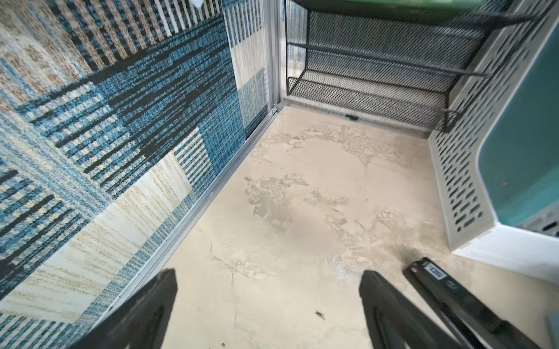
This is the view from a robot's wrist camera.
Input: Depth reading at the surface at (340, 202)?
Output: 14.6 inches
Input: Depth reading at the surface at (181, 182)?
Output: 15.2 inches
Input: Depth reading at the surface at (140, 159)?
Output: 11.9 inches
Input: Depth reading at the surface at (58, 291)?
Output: 10.3 inches
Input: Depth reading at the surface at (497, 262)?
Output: 11.0 inches
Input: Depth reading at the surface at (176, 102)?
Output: 13.0 inches
